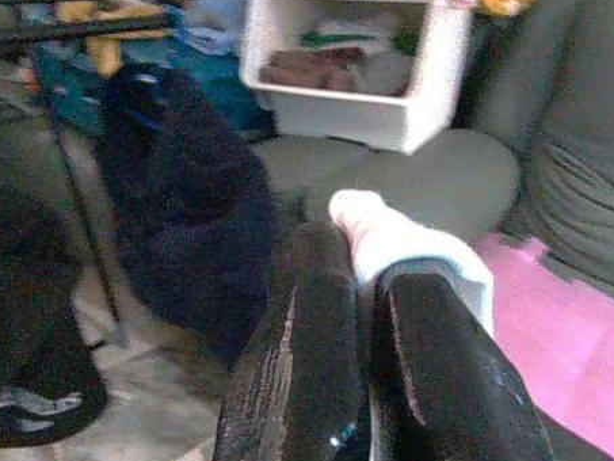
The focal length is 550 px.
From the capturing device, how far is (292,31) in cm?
107.1

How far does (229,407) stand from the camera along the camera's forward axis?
6.4cm

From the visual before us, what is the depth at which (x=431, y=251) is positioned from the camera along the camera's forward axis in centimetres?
8.2

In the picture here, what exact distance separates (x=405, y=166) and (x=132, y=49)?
1.754ft

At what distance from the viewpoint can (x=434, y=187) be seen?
0.927 m

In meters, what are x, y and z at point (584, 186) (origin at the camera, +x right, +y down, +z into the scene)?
(0.528, -0.084, 1.035)

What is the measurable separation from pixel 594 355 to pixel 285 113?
655 mm

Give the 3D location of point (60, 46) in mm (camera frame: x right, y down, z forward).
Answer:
(-479, -357, 1070)

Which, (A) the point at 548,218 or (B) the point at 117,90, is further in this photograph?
(A) the point at 548,218

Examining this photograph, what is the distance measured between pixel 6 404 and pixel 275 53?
0.712 meters

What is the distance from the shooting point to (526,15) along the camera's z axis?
118.5 centimetres

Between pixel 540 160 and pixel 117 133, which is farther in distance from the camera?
pixel 540 160

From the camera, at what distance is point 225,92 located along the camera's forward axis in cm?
99.7

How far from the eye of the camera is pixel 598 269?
1.019m

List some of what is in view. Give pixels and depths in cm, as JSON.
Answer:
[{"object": "white cloth", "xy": [403, 252], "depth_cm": 8.2}]

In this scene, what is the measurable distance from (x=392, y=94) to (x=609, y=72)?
1.407ft

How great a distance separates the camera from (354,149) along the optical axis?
98.7 centimetres

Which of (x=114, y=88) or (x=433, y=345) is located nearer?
(x=433, y=345)
